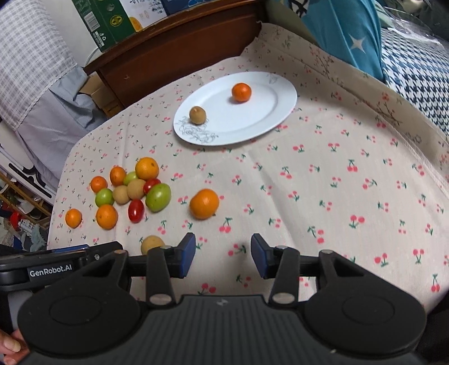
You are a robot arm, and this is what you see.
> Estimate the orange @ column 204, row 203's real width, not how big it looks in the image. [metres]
0.033
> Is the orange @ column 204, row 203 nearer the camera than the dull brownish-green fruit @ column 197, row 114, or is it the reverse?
orange
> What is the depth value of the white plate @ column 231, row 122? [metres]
0.300
